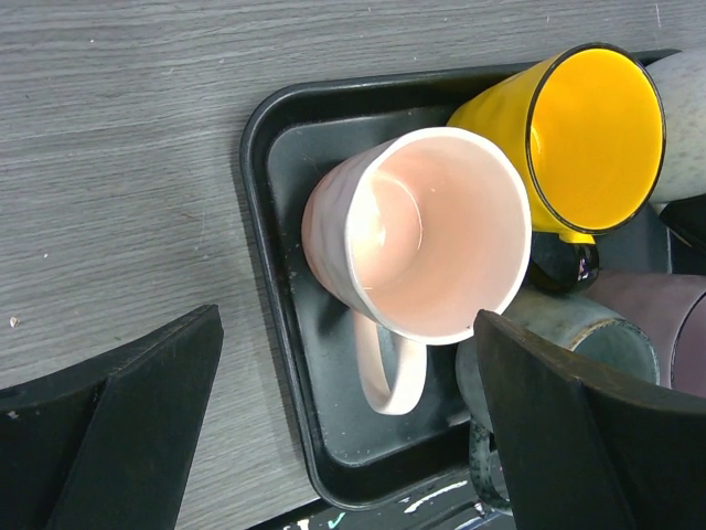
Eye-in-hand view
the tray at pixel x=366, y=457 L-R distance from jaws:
11 millimetres to the right.
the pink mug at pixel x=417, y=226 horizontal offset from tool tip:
40 millimetres to the right.
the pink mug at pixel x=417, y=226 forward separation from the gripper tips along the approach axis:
100 millimetres.
